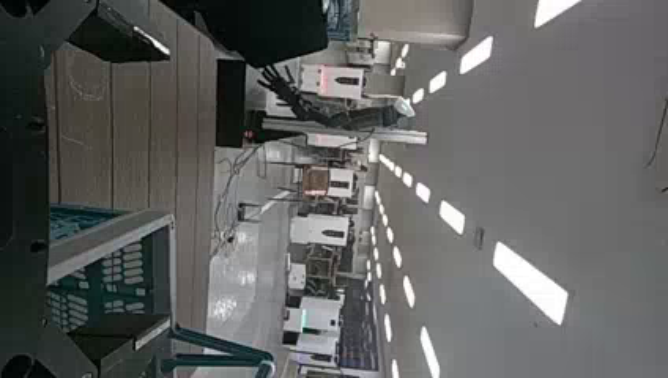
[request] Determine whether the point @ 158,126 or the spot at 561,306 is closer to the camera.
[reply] That's the point @ 158,126.
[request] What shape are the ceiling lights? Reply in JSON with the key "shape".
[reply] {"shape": "rectangular"}
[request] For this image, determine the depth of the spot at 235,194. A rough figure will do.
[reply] Looks like 3.2 meters.
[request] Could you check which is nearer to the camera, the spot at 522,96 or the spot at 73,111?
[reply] The spot at 73,111 is the nearer one.
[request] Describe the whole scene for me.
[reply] The photo is turned on its side and shows a large indoor space with a shiny pale floor and many lights in rows on the ceiling. A black robotic arm and hand stands out in the middle distance, with several white machines behind it. Close to the camera are a wooden-looking surface and a teal basket with holes in its side.
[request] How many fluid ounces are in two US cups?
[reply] Two US cups hold 16 US fluid ounces.
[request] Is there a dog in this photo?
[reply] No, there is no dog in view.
